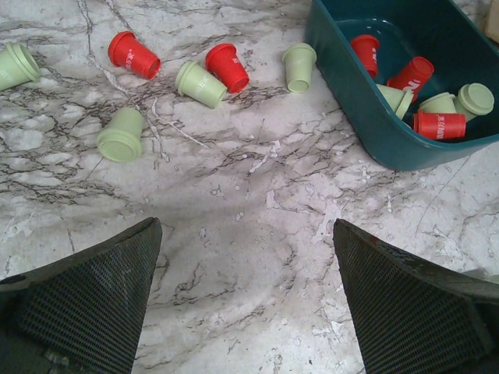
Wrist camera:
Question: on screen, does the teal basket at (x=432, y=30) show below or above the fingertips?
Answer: Above.

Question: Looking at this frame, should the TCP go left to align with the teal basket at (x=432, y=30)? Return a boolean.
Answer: False

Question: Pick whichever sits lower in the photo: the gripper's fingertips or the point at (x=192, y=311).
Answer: The point at (x=192, y=311).

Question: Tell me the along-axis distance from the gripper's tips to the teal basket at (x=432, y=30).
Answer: 29.3 cm.

